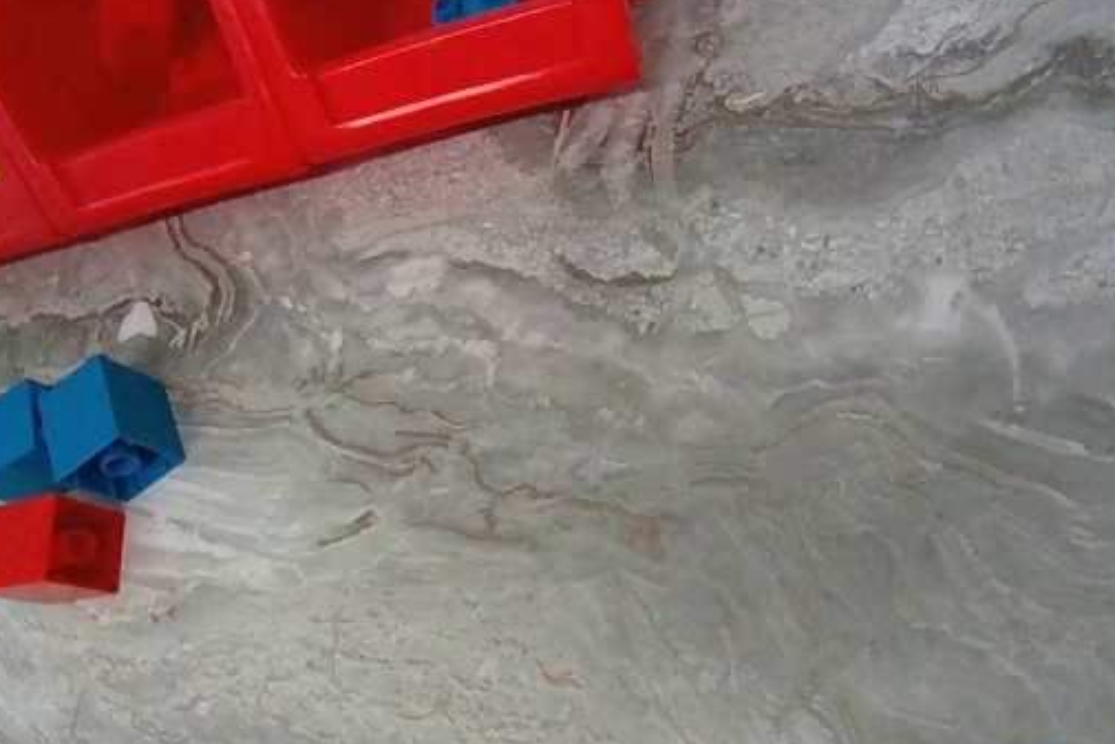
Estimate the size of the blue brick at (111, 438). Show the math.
Physical size: about 5.4 cm
Edges: (92, 359), (127, 500)
Size in the image = sqrt((127 - 92)^2 + (500 - 359)^2) = 145 px
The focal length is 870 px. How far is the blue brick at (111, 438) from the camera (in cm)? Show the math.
Distance from the camera = focal length * physical size / size in the image = 870 * 5.4 / 145 = 32.4 cm
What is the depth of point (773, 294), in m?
0.250
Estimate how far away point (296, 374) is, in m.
0.314
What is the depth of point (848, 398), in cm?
23.3
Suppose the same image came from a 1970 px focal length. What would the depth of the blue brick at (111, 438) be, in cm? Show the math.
Distance from the camera = focal length * physical size / size in the image = 1970 * 5.4 / 145 = 73.4 cm
